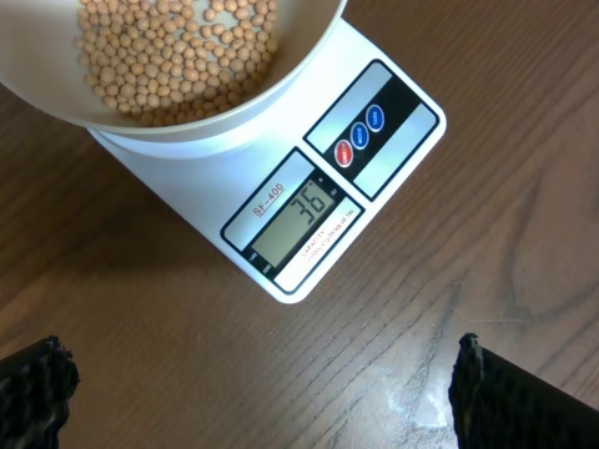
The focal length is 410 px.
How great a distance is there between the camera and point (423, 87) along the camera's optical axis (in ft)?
0.885

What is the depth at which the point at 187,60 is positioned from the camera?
0.691ft

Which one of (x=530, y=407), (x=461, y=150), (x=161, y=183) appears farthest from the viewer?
(x=461, y=150)

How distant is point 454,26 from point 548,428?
0.271 m

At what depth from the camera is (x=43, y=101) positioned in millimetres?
150

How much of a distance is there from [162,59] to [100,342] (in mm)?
168

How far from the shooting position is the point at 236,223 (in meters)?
0.229

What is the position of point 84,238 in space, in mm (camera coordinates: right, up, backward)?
(-133, -9, -240)

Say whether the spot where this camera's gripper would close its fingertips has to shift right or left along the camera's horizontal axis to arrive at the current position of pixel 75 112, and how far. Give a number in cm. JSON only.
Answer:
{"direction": "left", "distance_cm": 8.9}

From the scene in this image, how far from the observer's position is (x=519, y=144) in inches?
10.69

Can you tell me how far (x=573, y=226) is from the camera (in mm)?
268

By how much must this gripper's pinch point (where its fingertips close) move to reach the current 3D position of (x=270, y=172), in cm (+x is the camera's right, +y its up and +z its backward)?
(-0.9, 6.3, -13.9)

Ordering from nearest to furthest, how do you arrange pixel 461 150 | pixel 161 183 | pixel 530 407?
pixel 530 407 < pixel 161 183 < pixel 461 150

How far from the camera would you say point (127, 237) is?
0.242 meters

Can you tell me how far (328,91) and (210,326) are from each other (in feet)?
0.514

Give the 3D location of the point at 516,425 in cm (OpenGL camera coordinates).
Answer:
(4.1, -3.8, -8.0)

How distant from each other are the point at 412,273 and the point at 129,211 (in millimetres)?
179

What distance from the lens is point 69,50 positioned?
206 millimetres

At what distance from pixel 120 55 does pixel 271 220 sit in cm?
12.0

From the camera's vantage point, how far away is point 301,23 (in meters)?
0.204

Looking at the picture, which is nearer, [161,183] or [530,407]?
[530,407]

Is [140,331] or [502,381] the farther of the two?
[140,331]

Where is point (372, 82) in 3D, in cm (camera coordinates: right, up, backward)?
(4.3, 8.4, -24.6)

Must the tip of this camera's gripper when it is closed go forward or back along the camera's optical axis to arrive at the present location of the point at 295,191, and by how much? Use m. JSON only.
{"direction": "forward", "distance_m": 0.141}

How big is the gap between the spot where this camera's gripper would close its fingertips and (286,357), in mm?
155

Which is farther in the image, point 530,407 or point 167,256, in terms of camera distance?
point 167,256

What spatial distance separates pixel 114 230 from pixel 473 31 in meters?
0.267
